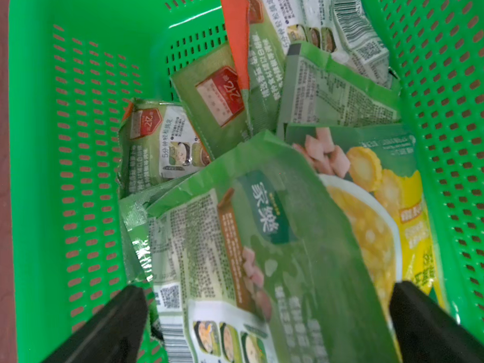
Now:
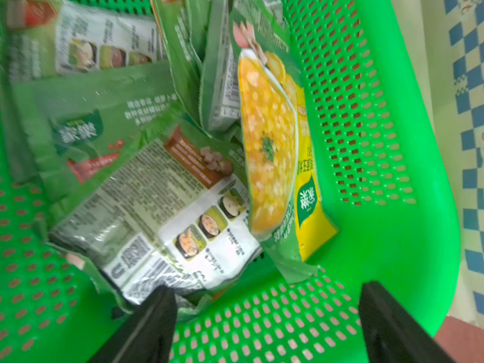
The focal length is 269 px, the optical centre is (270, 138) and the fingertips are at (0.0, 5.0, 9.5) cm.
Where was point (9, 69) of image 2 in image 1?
[129, 177]
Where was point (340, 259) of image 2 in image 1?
out of view
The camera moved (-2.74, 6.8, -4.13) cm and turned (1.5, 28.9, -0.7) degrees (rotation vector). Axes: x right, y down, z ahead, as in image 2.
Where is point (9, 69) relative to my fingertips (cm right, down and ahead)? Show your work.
In image 1: (129, 177)
Lens distortion: small
Corrected for the turn = (129, 177) rotated by (-1.5, -28.9, 0.7) degrees = (-141, 207)
Parallax in x = -141 − 9 = -150 px
Pixels from centre = -141 − 270 = -411 px
Depth = (focal length × move right − pixels from centre × move ahead) ÷ parallax = (269 × (-2.74) − (-411) × (-4.13)) ÷ (-150) = (-737.06 − 1697.43) ÷ (-150) = -2434.49 ÷ (-150) = 16.2 cm
Right of the camera ≈ -15.8 cm
Down from the camera ≈ -4.0 cm
From the fingertips = (right, down, depth) − fingertips = (-15.8, -4.0, 16.2) − (0.0, 5.0, 9.5) = (-15.8, -9.0, 6.7) cm
Is that point where the fingertips would close? no
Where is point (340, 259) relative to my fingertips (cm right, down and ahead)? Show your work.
In image 1: out of view, so can't triangulate
Estimated depth ≈ 21.8 cm
Right of the camera ≈ 5.7 cm
Down from the camera ≈ 9.2 cm
From the fingertips = (right, down, depth) − fingertips = (5.7, 9.2, 21.8) − (0.0, 5.0, 9.5) = (5.7, 4.2, 12.3) cm
Is that point where the fingertips would close? no
